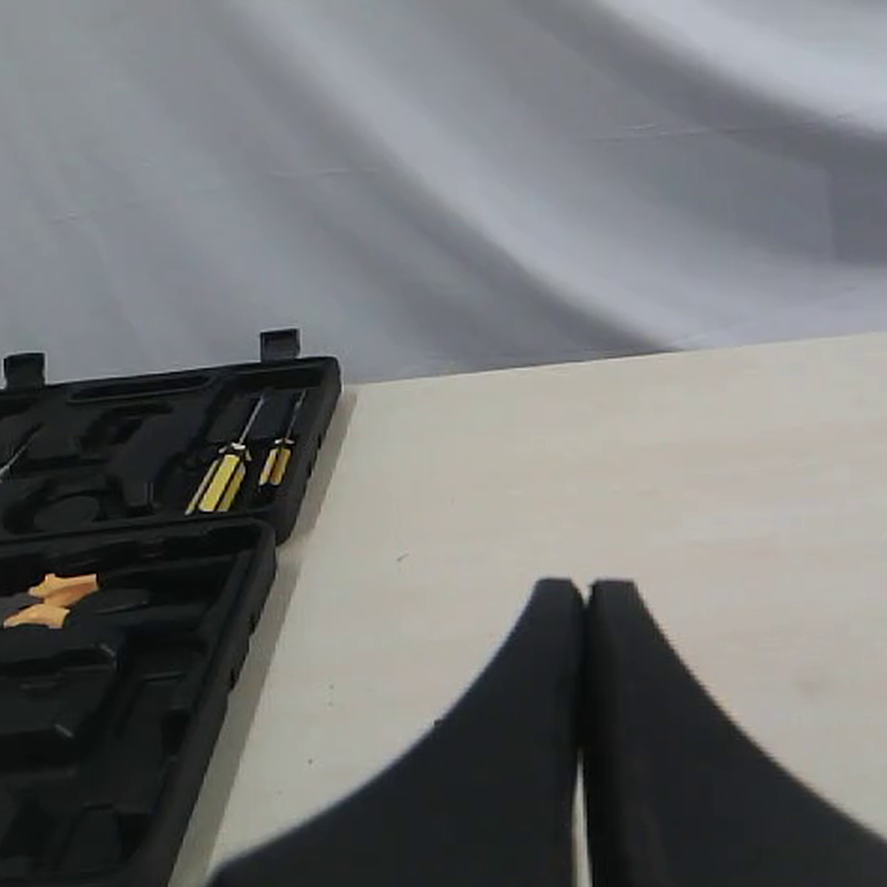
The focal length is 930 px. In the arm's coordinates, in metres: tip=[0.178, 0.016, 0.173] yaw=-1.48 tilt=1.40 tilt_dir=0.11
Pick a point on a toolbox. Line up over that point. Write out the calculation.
Toolbox: pixel (187, 746)
Where the gripper would land: below the image
Offset right in the image ≈ -0.162 m
Offset up in the image ≈ 0.157 m
Image right, in the arm's axes = (cos(yaw), sin(yaw)) = (cos(-1.48), sin(-1.48)) = (0.091, -0.996)
Image up, in the arm's axes = (-sin(yaw), cos(yaw)) = (0.996, 0.091)
Move = offset right × image right + offset up × image up = -0.162 × (0.091, -0.996) + 0.157 × (0.996, 0.091) = (0.142, 0.176) m
Target = tip + move = (0.178, 0.016) + (0.142, 0.176) = (0.320, 0.192) m
Length of the move = √(0.142² + 0.176²) = 0.226 m
Lined up before the move (within 0.02 m)? 0.226 ≥ 0.02, so no
